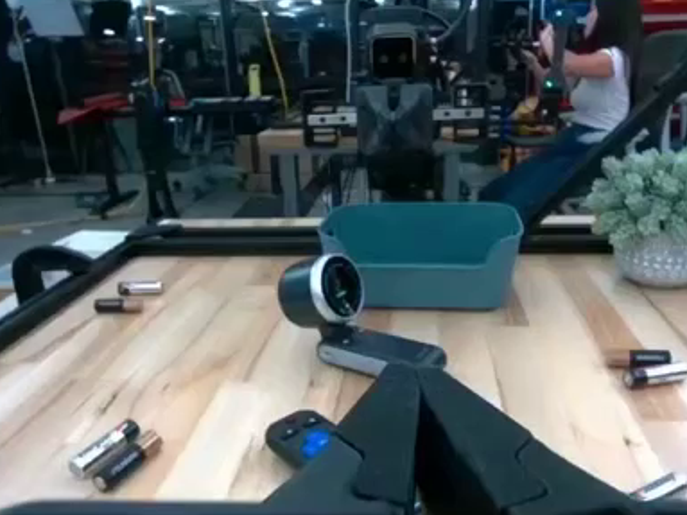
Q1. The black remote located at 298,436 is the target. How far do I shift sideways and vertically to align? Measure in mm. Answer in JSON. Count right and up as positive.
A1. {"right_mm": -51, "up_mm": -155}

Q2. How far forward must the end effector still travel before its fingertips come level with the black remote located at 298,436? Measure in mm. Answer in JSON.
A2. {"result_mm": 216}

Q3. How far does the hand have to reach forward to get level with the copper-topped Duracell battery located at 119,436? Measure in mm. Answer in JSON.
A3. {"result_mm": 233}

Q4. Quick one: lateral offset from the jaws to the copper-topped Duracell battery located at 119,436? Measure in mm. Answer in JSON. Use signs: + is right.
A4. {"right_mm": -174}

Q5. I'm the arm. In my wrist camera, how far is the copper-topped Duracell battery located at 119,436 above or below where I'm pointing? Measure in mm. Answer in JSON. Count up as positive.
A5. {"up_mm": -168}

